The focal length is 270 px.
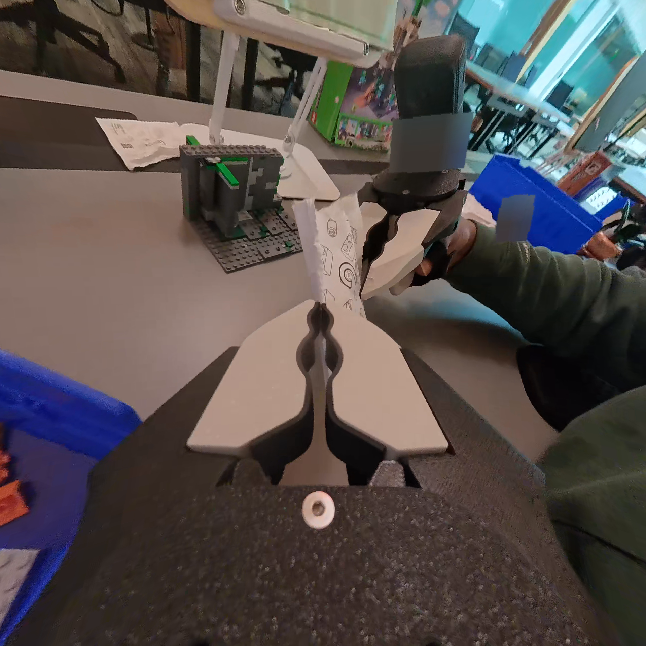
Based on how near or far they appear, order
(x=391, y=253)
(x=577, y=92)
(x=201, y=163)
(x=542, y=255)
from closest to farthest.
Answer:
(x=391, y=253), (x=201, y=163), (x=542, y=255), (x=577, y=92)

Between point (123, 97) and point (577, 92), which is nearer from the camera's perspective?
point (123, 97)

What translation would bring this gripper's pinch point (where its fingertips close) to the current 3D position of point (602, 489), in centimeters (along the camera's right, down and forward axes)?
(23.5, 14.8, 8.3)

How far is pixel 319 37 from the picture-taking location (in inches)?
11.89

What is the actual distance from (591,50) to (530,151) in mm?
1760

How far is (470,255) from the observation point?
0.964ft

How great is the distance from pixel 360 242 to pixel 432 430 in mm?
142

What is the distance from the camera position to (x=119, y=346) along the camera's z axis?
0.215 m

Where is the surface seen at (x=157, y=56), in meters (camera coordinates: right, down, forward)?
(-1.231, -1.987, 2.022)

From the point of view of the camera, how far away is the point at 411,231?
7.96 inches

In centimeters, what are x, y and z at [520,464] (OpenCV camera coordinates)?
(4.5, 3.2, 6.1)

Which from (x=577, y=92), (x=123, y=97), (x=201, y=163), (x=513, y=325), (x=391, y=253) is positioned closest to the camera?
(x=391, y=253)

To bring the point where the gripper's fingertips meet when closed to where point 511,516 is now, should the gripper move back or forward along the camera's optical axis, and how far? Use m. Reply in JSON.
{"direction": "back", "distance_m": 0.091}

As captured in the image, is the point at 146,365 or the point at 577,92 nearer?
the point at 146,365

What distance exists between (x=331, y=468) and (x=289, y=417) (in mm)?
179

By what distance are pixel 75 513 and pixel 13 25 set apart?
285.2cm

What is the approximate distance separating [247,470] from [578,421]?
1.300 feet

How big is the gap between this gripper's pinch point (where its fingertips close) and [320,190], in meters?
0.371

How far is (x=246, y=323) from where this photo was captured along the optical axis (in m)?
0.267

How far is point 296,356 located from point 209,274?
0.754 ft

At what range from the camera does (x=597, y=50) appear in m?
4.198

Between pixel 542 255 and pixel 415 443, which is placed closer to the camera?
pixel 415 443

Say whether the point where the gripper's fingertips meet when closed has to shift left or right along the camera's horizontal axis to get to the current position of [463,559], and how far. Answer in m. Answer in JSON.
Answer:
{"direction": "right", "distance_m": 0.024}

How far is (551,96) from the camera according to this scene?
4.450m

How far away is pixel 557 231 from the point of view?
606mm

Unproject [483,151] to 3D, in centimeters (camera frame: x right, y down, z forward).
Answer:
(232.7, -247.3, 391.8)

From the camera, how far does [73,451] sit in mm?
169
